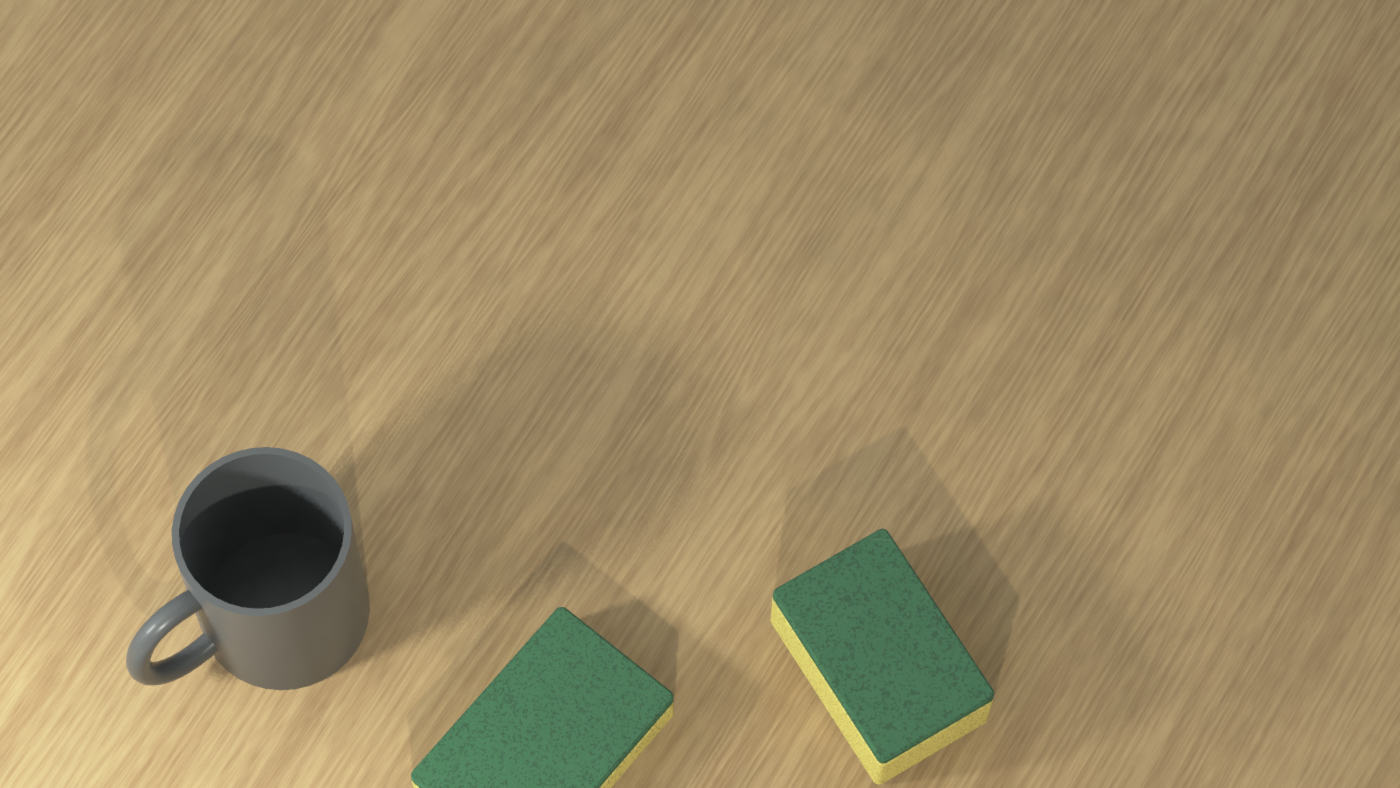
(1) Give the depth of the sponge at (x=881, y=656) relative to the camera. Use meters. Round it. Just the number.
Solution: 1.5
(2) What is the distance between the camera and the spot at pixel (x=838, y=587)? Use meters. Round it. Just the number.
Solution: 1.5
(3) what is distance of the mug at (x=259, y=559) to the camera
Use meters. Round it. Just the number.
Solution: 1.5
